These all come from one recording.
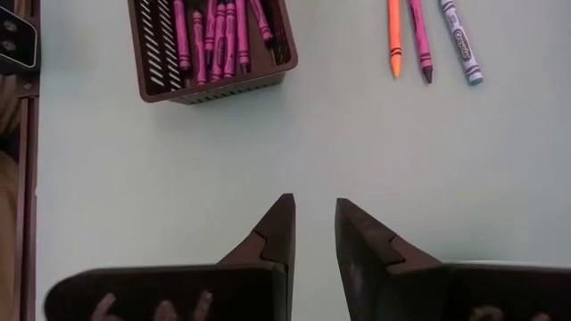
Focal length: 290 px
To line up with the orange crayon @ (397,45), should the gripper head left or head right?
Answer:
Right
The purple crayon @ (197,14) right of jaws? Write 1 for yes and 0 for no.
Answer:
0
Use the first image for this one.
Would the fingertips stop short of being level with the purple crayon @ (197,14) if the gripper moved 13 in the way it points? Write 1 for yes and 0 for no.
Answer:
0
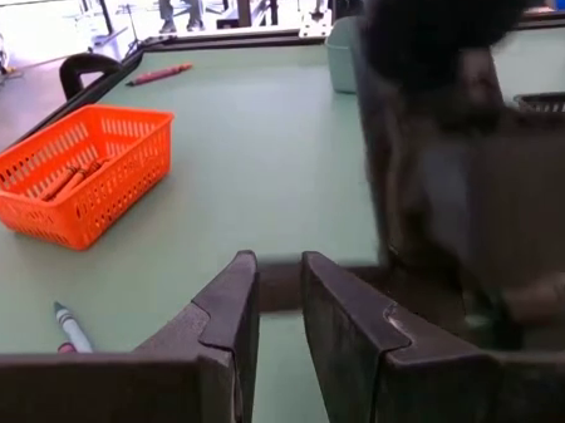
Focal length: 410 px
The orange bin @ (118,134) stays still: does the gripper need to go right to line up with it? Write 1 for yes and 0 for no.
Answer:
0
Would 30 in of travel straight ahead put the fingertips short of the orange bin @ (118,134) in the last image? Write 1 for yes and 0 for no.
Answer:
0
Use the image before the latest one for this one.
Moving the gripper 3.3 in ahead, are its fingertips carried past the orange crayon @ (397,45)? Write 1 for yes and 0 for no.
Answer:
0
